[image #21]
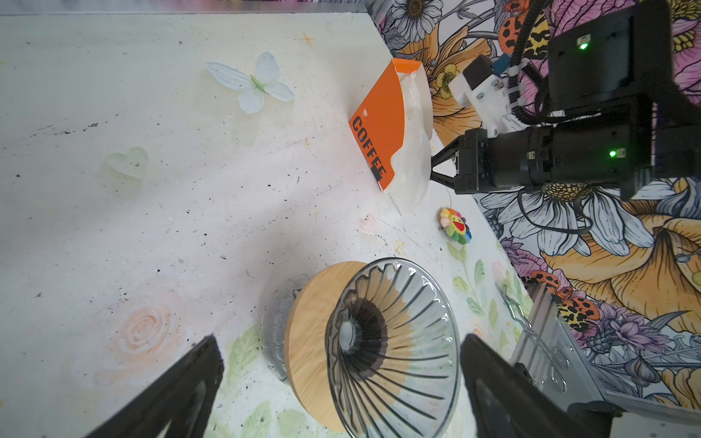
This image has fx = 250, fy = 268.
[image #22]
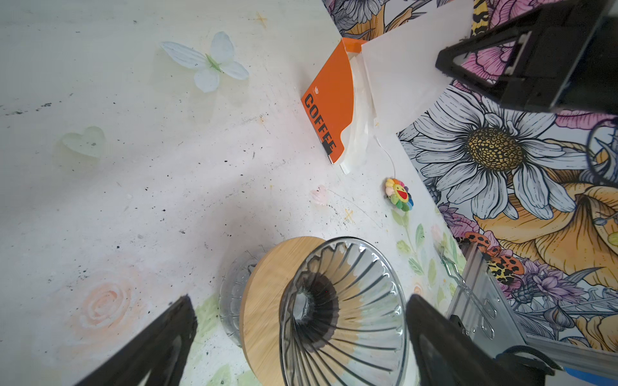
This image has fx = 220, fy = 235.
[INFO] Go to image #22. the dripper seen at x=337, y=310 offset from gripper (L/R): Right: 3 cm.
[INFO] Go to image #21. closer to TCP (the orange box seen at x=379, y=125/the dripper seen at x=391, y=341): The dripper.
